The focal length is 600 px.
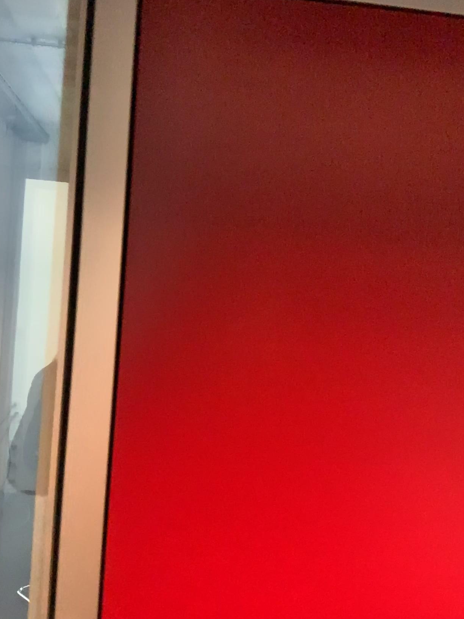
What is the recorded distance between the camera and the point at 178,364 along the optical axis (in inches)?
28.7

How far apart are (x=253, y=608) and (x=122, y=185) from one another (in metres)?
0.54

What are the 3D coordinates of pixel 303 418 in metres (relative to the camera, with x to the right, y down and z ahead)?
(0.09, 0.13, 0.75)

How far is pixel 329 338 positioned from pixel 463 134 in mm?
308

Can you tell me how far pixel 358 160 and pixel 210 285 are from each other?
240mm

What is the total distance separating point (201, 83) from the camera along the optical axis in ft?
2.37

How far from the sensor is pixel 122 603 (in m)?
0.73

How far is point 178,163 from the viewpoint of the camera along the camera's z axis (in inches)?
28.5

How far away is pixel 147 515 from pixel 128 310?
9.8 inches

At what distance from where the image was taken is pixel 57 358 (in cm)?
71

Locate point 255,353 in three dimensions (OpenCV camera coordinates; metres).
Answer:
(0.03, 0.05, 0.74)

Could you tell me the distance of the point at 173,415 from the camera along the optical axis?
73cm

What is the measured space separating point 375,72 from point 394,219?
0.60 ft

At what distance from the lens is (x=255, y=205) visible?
73cm

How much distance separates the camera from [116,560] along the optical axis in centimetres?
73

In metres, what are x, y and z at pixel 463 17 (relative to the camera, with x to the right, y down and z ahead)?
(0.29, -0.37, 0.76)

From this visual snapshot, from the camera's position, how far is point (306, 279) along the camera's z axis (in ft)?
2.44

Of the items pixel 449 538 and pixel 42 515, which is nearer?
pixel 42 515

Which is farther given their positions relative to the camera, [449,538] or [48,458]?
[449,538]

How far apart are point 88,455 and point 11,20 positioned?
2.89 meters
